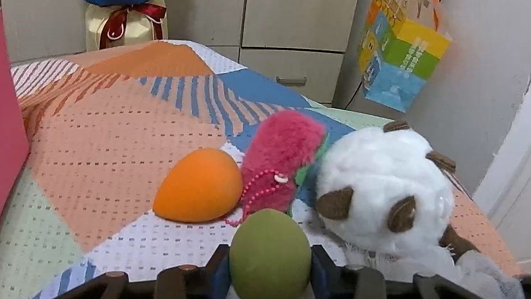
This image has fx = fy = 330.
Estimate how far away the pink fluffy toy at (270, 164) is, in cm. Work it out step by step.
Physical span ≈ 3.6 cm
Endpoints: (245, 152), (302, 181)
Span in pixels = √((302 − 245)² + (181 − 152)²) = 64 px
Depth = focal length × physical span ÷ span in pixels = 330 × 3.6 ÷ 64 = 18.6 cm
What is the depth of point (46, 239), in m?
0.158
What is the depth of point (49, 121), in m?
0.211
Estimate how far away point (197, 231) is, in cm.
18.5
